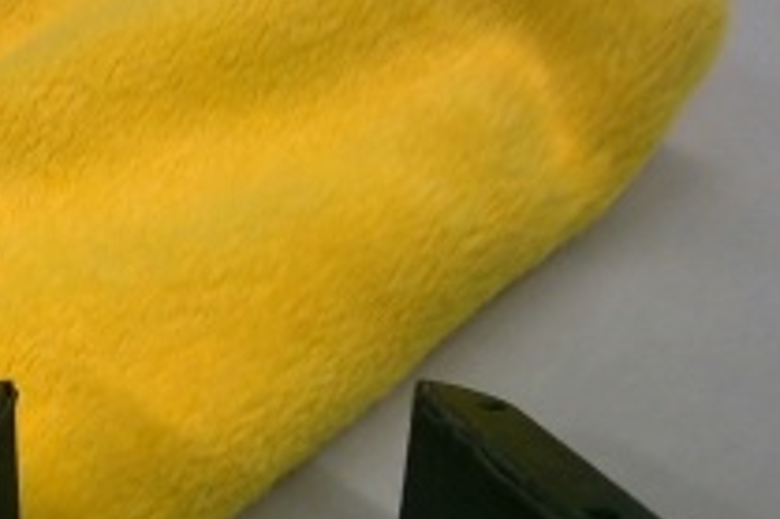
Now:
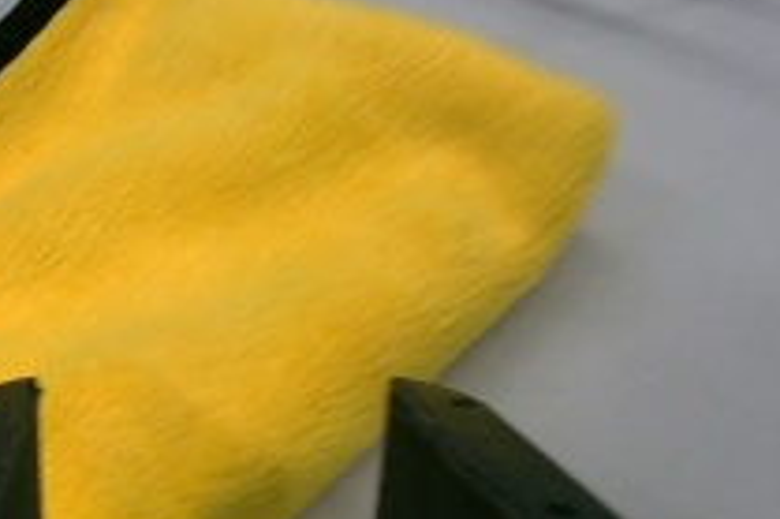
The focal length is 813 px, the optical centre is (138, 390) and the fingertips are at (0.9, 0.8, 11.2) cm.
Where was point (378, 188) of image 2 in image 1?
[416, 76]
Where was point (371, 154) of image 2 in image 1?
[413, 32]
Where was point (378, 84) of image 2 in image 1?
out of view
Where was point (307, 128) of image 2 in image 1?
out of view
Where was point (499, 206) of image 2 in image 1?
[555, 110]
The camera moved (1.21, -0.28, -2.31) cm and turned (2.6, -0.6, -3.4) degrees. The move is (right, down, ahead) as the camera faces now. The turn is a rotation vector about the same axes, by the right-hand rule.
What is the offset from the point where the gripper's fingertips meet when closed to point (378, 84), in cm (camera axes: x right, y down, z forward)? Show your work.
In image 1: out of view, so can't triangulate
Depth by eye ~ 17.7 cm
Right of the camera = (x - centre x) * depth / focal length = (378 - 138) * 17.7 / 813 = 5.2 cm
Down from the camera = (y - centre y) * depth / focal length = (84 - 390) * 17.7 / 813 = -6.7 cm
From the fingertips = (right, down, depth) - fingertips = (5.2, -6.7, 17.7) - (0.9, 0.8, 11.2) = (4.3, -7.5, 6.5) cm
Between the fingers? no
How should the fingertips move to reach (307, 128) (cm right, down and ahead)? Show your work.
In image 1: out of view, so can't triangulate
Depth by eye ~ 17.9 cm
Right of the camera = (x - centre x) * depth / focal length = (307 - 138) * 17.9 / 813 = 3.7 cm
Down from the camera = (y - centre y) * depth / focal length = (128 - 390) * 17.9 / 813 = -5.8 cm
From the fingertips = (right, down, depth) - fingertips = (3.7, -5.8, 17.9) - (0.9, 0.8, 11.2) = (2.8, -6.6, 6.7) cm
Between the fingers? no
